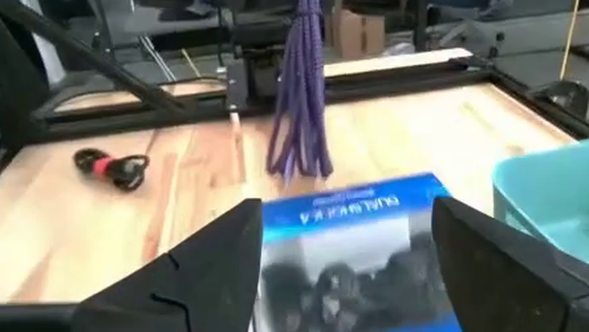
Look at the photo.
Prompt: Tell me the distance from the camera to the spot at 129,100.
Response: approximately 71.5cm

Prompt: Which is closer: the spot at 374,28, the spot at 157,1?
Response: the spot at 157,1

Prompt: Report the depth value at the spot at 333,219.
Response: approximately 32.7cm

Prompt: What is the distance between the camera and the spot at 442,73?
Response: approximately 69.3cm

